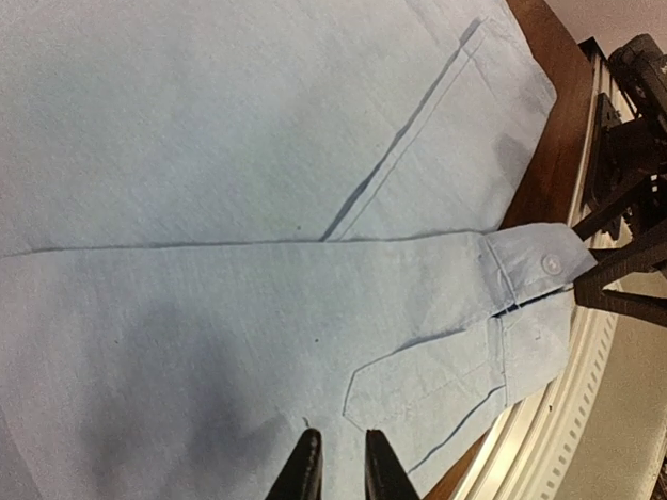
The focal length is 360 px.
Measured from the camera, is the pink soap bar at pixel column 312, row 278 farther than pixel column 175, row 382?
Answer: This photo doesn't show any pink soap bar.
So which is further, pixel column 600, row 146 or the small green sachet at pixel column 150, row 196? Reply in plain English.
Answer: I'd need a view that shows the small green sachet, and this one doesn't.
